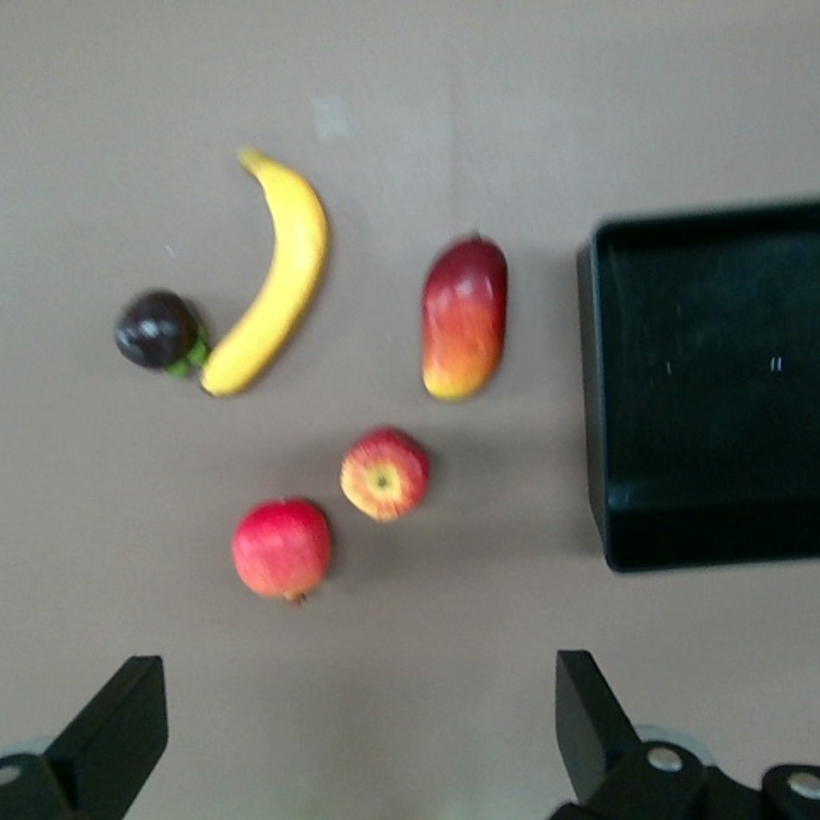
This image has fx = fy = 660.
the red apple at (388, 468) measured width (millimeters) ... 66
